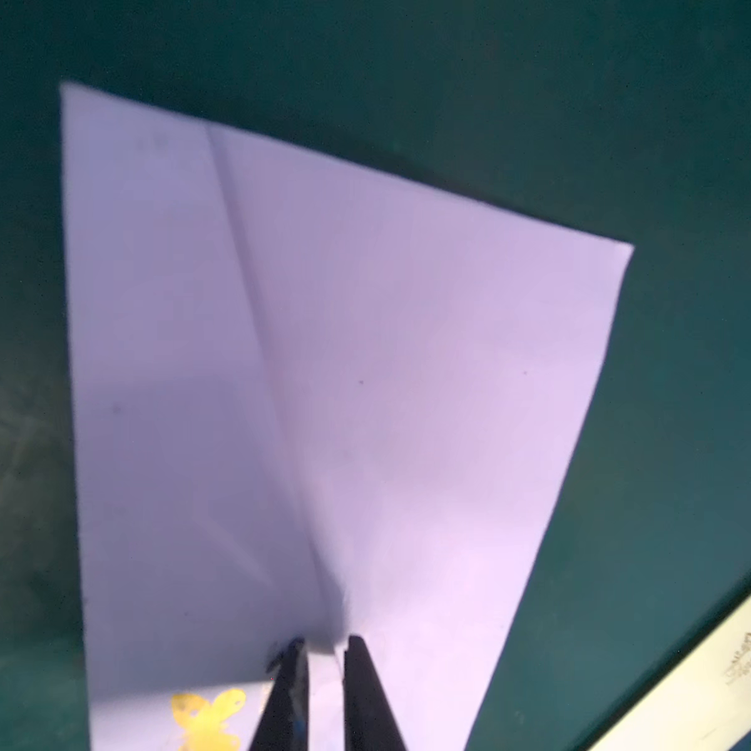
Prompt: If this picture were rotated 180 degrees, would the gold butterfly end up to the right or left of the lilac envelope?
Response: Right.

Prompt: Would pulling the gold butterfly to the left bring it closer to the centre of the photo?
Response: No.

